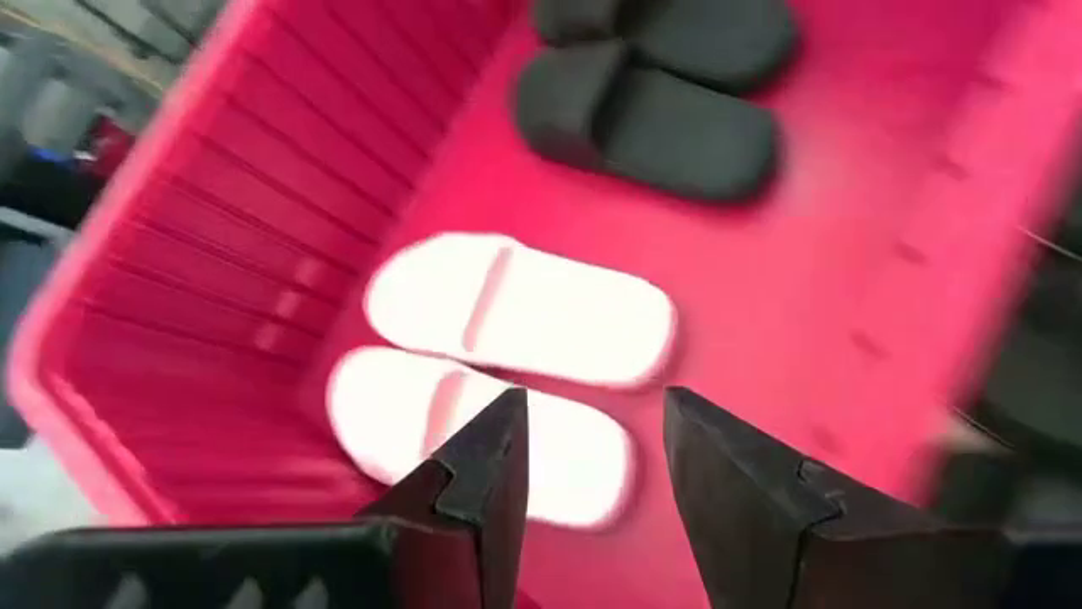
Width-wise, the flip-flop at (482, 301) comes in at 89 millimetres.
